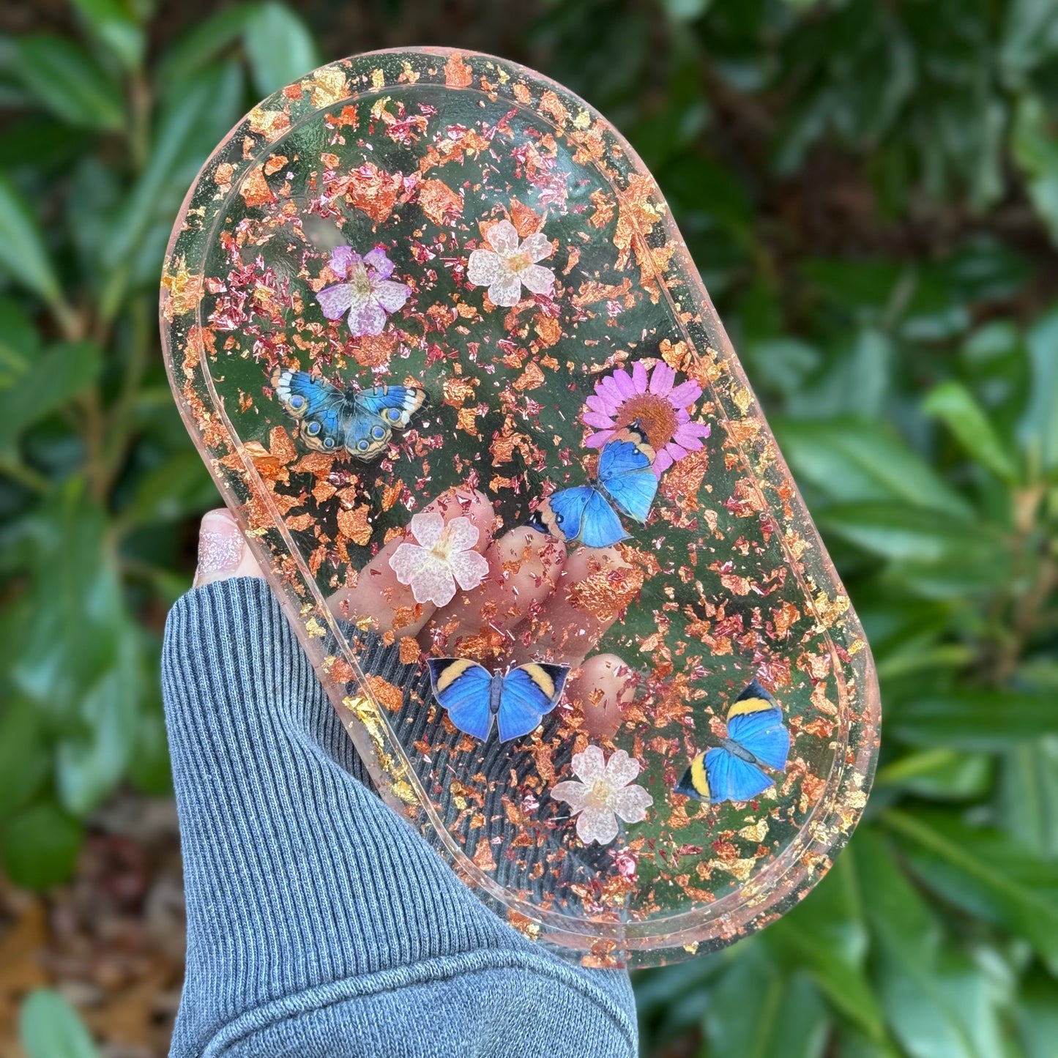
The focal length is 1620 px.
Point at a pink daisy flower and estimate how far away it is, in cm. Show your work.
Location: (648, 411)
Opposite edges: (592, 394), (708, 432)
Apparent span = √((708 - 592)² + (432 - 394)²) = 122 px
Physical span ≈ 2.5 cm
Depth = focal length × physical span / apparent span = 1620 × 2.5 / 122 = 33.2 cm
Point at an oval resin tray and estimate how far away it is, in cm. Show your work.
Location: (523, 499)
Opposite edges: (301, 80), (745, 931)
Apparent span = √((745 - 301)² + (931 - 80)²) = 960 px
Physical span ≈ 20.3 cm
Depth = focal length × physical span / apparent span = 1620 × 20.3 / 960 = 34.3 cm
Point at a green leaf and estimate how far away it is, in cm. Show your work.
Location: (168, 177)
Opposite edges: (104, 310), (226, 66)
Apparent span = √((226 - 104)² + (310 - 66)²) = 273 px
Physical span ≈ 8.6 cm
Depth = focal length × physical span / apparent span = 1620 × 8.6 / 273 = 51.0 cm
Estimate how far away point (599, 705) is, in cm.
34.9
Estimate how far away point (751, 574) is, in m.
0.34
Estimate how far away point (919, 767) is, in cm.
53.3
